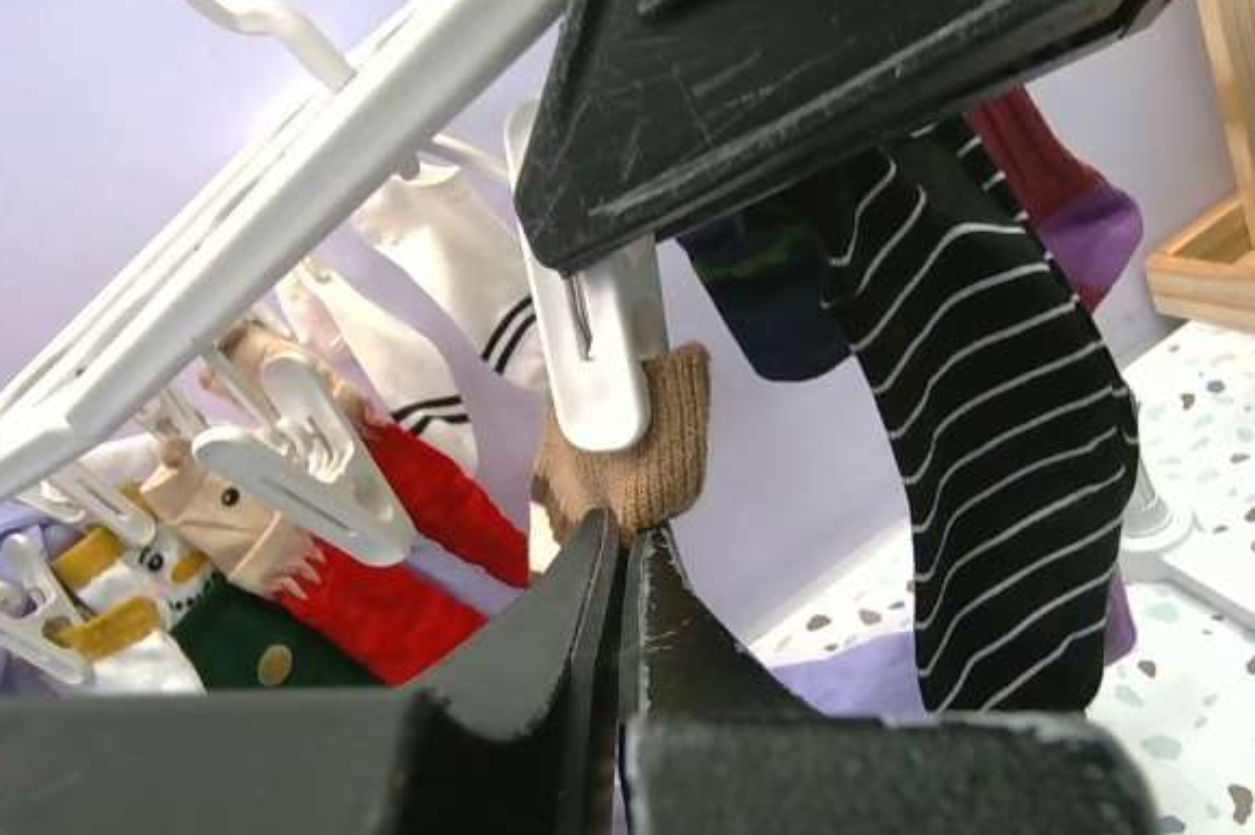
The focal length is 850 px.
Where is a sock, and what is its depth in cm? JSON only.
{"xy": [405, 366], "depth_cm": 50.5}
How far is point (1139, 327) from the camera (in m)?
0.711
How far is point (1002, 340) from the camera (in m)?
0.147
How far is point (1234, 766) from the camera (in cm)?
41.2
